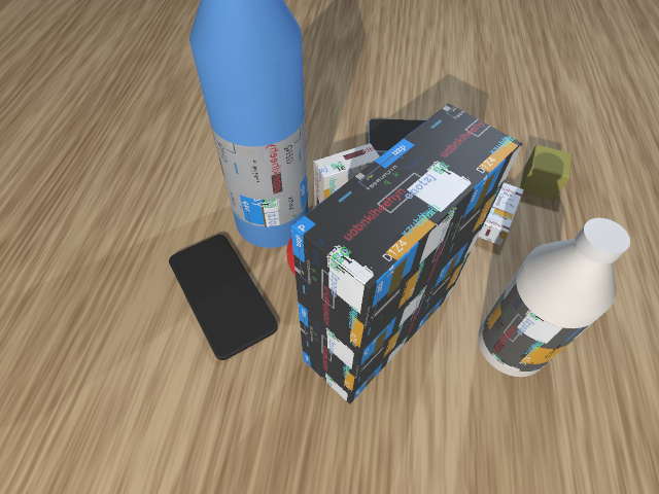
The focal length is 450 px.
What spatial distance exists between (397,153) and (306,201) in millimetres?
216

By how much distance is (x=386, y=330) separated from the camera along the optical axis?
0.34m

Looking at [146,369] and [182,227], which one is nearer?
[146,369]

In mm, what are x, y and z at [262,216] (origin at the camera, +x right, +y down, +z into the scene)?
(-71, -32, 474)

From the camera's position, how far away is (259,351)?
448 millimetres

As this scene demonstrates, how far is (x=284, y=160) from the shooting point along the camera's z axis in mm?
419

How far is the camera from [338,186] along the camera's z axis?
508 millimetres

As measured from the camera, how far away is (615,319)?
1.556ft

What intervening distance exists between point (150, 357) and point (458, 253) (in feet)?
1.02

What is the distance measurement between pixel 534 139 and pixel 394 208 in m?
0.46

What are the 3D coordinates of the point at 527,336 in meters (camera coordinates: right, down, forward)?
(0.166, 0.074, 0.375)

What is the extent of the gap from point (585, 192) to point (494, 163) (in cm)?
35.5

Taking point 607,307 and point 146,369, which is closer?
point 607,307

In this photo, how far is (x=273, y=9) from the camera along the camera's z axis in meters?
0.33

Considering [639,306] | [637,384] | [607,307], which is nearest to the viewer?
[607,307]

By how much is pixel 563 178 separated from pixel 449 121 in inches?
11.42

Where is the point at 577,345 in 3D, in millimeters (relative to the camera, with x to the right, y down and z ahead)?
(252, 100, 457)

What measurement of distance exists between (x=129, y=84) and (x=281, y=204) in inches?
15.88

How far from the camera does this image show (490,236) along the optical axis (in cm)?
52.3

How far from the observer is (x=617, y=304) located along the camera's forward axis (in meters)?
0.48

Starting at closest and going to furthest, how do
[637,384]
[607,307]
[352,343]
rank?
[352,343], [607,307], [637,384]

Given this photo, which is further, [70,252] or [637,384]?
[70,252]

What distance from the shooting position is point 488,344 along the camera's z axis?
0.43 m
